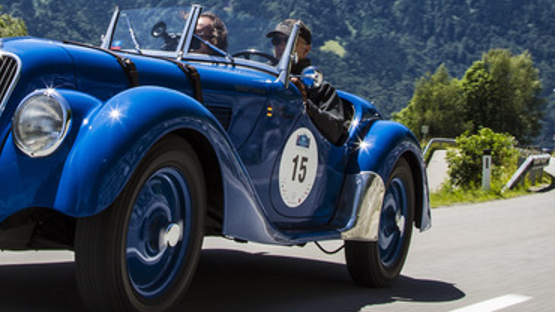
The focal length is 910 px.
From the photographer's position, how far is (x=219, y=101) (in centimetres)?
505

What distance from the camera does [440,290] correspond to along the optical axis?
6489mm

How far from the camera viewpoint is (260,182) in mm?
5266

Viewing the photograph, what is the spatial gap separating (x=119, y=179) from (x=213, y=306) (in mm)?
1458

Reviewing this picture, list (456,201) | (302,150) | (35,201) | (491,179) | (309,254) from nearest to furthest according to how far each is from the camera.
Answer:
(35,201)
(302,150)
(309,254)
(456,201)
(491,179)

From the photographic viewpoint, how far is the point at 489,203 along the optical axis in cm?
1902

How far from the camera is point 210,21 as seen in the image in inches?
228

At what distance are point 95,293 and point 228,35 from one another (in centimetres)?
265

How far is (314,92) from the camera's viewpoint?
622 cm

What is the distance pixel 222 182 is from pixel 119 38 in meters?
1.73

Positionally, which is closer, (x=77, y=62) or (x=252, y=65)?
(x=77, y=62)

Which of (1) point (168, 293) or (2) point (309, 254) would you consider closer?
(1) point (168, 293)

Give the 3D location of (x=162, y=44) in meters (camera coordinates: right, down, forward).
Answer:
(-0.71, -0.70, 5.61)

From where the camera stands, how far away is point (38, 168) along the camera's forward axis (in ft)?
12.3

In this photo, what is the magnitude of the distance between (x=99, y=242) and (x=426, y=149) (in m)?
45.4

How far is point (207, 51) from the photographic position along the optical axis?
564 cm

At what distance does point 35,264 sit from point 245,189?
1868 millimetres

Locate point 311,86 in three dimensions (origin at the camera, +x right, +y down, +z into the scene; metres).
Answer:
(0.22, -0.47, 6.15)

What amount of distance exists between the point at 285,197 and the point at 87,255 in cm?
198

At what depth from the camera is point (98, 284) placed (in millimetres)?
3787

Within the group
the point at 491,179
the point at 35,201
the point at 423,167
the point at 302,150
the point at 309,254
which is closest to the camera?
the point at 35,201

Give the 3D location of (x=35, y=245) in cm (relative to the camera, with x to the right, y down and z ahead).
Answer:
(-108, 40, 398)

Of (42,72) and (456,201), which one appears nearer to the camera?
(42,72)
